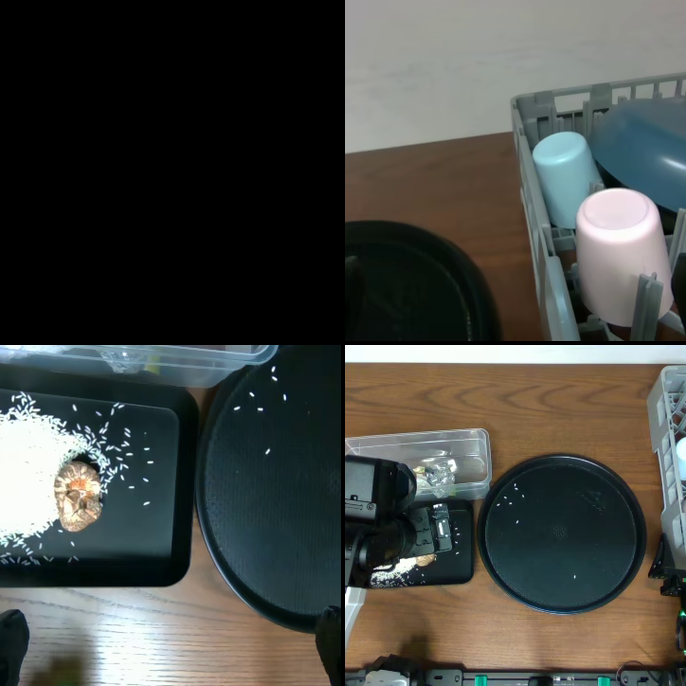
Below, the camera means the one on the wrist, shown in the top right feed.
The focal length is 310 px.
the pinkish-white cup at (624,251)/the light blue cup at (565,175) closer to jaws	the pinkish-white cup
